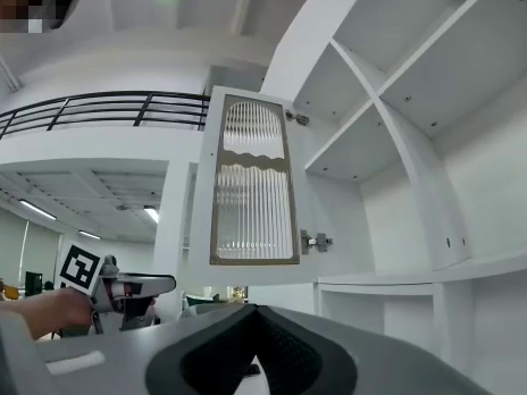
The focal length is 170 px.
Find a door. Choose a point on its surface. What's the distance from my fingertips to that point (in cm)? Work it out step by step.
Where the fingertips would meet: at (246, 305), depth ≈ 10.7 cm
Door: at (251, 182), depth ≈ 43.1 cm
Ahead = object depth - fingertip depth = 43.1 - 10.7 = 32.4 cm
Right of the fingertips ≈ -0.8 cm
Down from the fingertips ≈ -16.2 cm
Distance = sqrt(ahead^2 + right^2 + down^2) = sqrt(32.4^2 + (-0.8)^2 + (-16.2)^2) = 36.2 cm
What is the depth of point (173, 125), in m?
1.882
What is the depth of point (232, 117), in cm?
47.7
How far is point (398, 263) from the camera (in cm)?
39.9
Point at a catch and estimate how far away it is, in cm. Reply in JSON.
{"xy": [315, 241], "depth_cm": 42.5}
